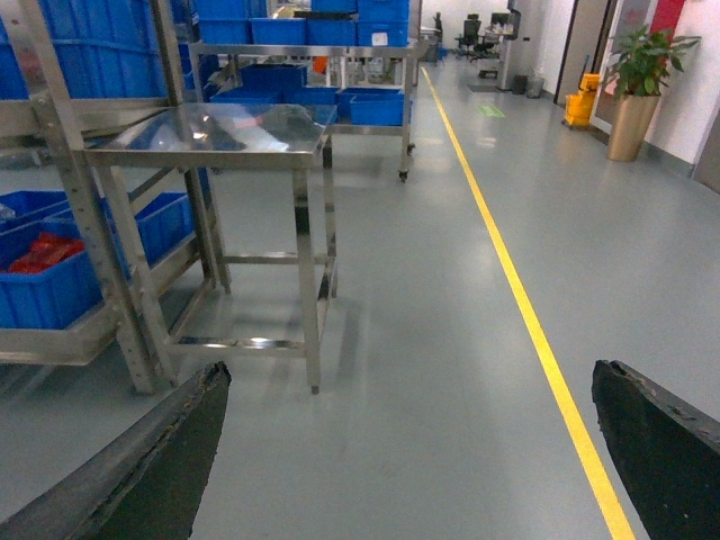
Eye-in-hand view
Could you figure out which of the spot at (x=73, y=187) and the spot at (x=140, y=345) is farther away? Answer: spot at (x=140, y=345)
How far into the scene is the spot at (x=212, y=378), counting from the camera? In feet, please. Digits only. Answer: 0.3
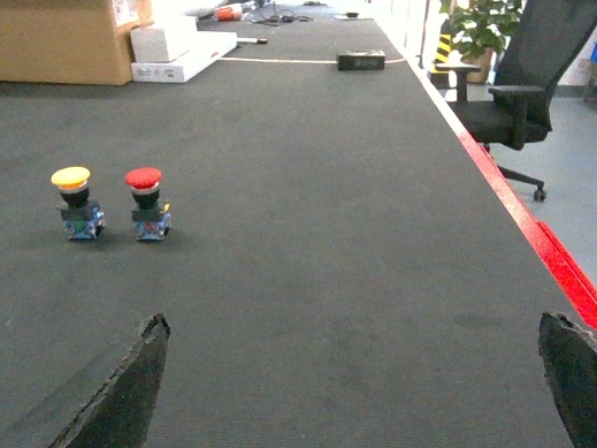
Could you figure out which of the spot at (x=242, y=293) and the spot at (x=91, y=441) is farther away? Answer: spot at (x=242, y=293)
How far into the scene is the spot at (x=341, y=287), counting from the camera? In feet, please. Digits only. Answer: 1.5
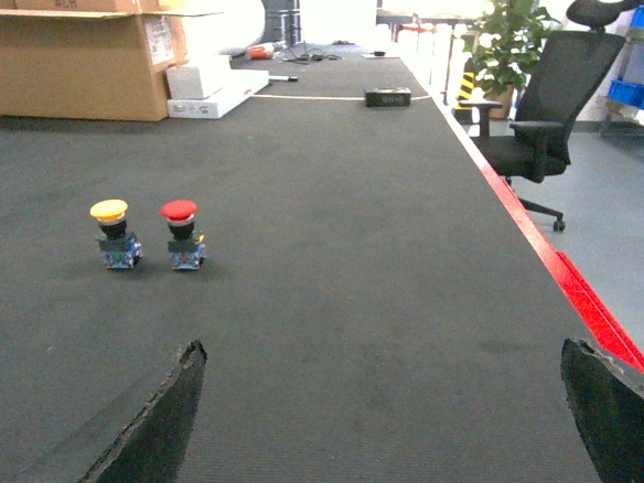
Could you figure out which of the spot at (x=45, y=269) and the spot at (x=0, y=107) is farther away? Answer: spot at (x=0, y=107)
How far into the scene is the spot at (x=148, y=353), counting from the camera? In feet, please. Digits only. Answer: 1.4
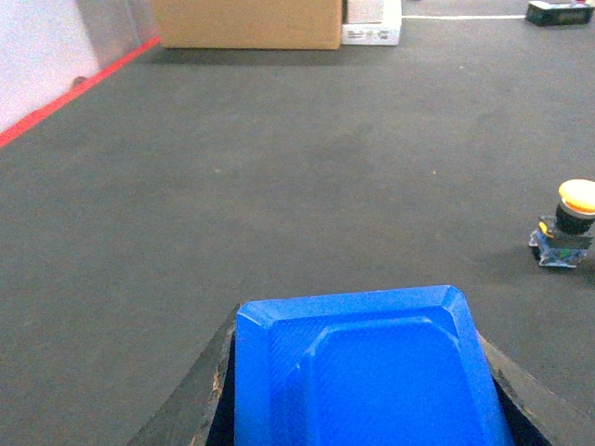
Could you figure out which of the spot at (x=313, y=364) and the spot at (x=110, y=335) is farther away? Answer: spot at (x=110, y=335)
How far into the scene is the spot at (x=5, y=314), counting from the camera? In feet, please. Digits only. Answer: 1.1
